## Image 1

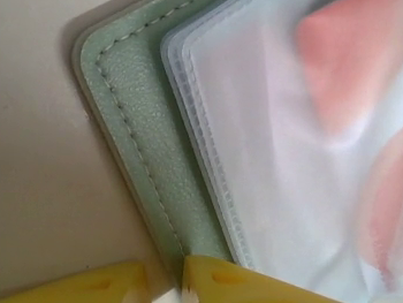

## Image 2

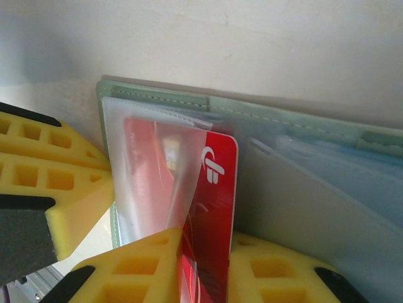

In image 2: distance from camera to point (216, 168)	74 mm.
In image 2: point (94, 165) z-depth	115 mm.
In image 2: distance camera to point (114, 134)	109 mm.
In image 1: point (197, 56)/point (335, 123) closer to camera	Point (197, 56).
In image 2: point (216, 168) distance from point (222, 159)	4 mm.
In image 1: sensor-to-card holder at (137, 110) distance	76 mm.
